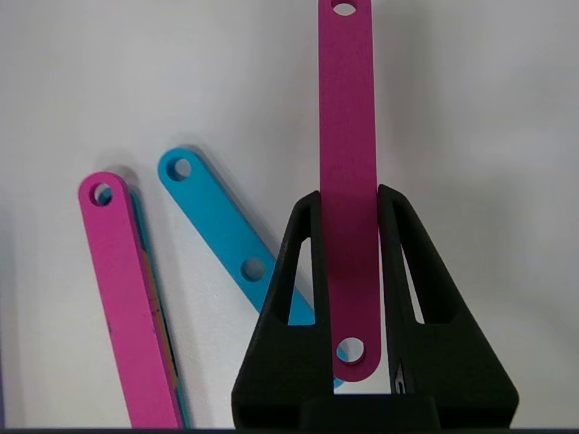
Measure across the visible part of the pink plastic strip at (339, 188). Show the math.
Real size ≈ 1.8 cm
Edge pixels: (320, 189), (376, 187)
Apparent size = √((376 - 320)² + (189 - 187)²) = 56 px
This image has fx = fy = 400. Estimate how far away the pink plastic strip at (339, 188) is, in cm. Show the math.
Distance = focal length × real size / apparent size = 400 × 1.8 / 56 = 12.9 cm
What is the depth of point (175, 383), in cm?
16.5
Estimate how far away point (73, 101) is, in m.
0.167
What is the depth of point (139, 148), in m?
0.167
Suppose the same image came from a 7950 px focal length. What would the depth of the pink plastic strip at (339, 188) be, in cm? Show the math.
Distance = focal length × real size / apparent size = 7950 × 1.8 / 56 = 255.5 cm
